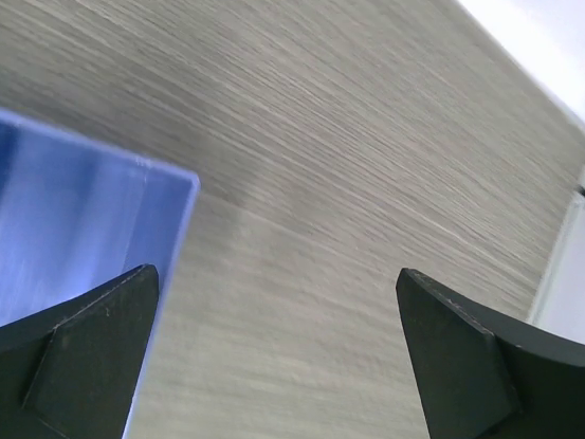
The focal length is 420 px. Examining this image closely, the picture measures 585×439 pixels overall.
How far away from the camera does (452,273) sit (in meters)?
0.32

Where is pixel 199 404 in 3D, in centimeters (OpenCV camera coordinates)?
(-5.4, 10.8, 23.7)

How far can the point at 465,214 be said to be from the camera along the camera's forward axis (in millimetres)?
324

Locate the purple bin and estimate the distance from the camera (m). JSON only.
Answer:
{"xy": [50, 215], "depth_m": 0.191}

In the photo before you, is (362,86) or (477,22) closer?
(362,86)

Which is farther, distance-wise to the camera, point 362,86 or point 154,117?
point 362,86

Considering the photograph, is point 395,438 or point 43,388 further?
point 395,438

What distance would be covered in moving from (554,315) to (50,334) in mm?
489

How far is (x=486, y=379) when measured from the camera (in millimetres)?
83

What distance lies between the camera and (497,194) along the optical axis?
33.9 cm

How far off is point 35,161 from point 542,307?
1.490 ft

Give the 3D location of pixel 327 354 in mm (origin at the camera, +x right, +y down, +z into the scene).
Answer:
(23, 91, 276)

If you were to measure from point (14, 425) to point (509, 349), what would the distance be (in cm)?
8.9

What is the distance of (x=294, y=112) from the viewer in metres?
0.25

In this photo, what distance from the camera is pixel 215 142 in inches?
8.87

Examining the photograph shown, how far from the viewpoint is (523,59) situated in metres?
0.33

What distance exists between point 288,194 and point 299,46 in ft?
0.28

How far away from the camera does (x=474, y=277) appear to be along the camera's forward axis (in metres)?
0.34
